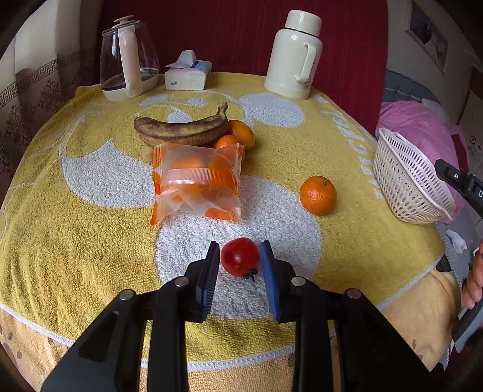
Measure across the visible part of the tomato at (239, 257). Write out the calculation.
Physical size ≈ 2.8 cm
Edge pixels: (239, 276), (241, 237)
Size in the image = √((241 - 239)² + (276 - 237)²) = 39 px
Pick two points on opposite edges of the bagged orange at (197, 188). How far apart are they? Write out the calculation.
Physical size ≈ 5.7 cm
Edge pixels: (197, 146), (197, 214)
Size in the image = 214 - 146 = 68 px
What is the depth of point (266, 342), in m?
0.099
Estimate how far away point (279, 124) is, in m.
0.294
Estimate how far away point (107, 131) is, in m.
0.230
